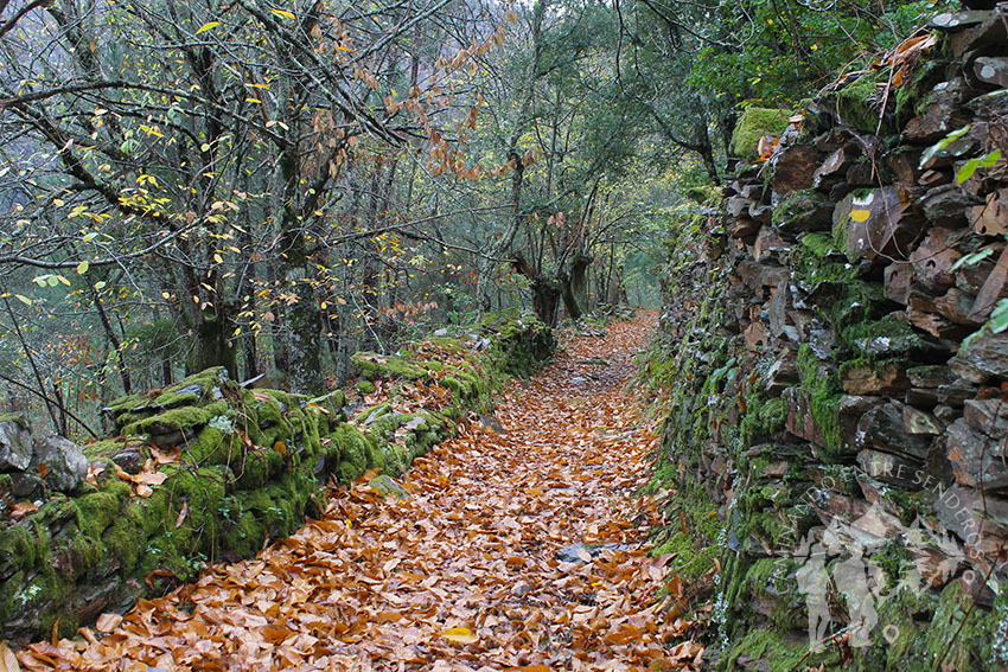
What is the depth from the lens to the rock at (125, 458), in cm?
378.8
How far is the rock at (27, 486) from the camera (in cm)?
306.1
